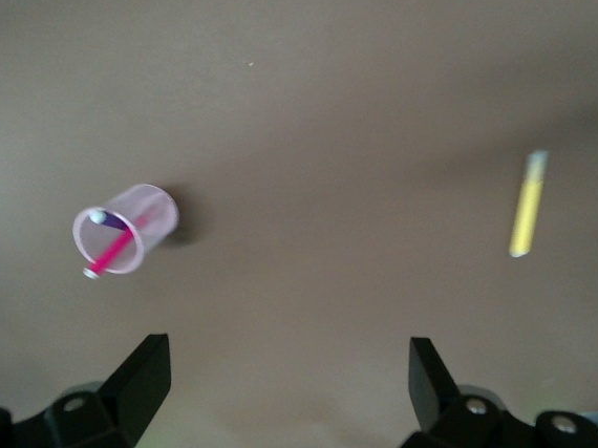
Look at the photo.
[INFO] required fingertip move to reach the yellow pen at [531, 188]: Right 0.263 m / up 0.034 m / forward 0.317 m
[INFO] the purple pen at [104, 217] left/right of gripper: Left
[INFO] axial distance tip to the purple pen at [104, 217]: 0.333 m
